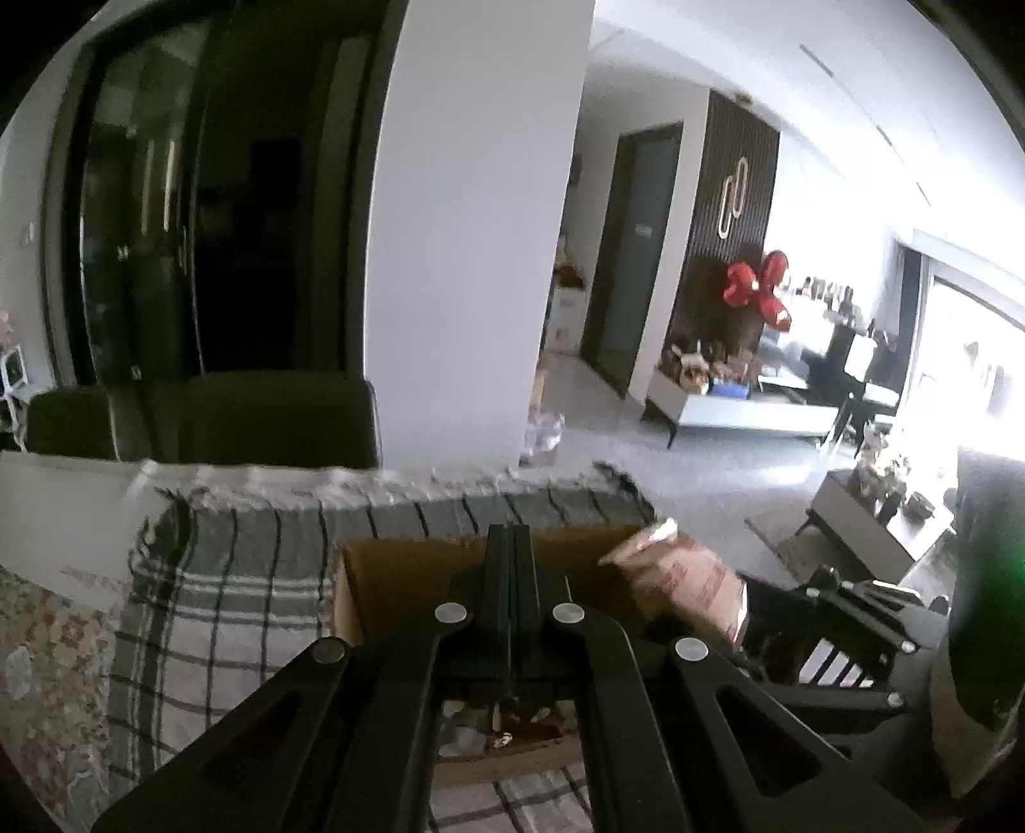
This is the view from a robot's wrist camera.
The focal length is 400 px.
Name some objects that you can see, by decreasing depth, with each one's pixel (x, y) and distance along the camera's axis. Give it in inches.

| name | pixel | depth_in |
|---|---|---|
| grey door | [640, 231] | 101.0 |
| red balloon | [775, 265] | 79.0 |
| red balloon | [743, 283] | 79.0 |
| red balloon | [776, 315] | 76.3 |
| plastic bag | [544, 430] | 67.7 |
| dark chair | [293, 419] | 21.5 |
| cardboard box | [382, 585] | 10.2 |

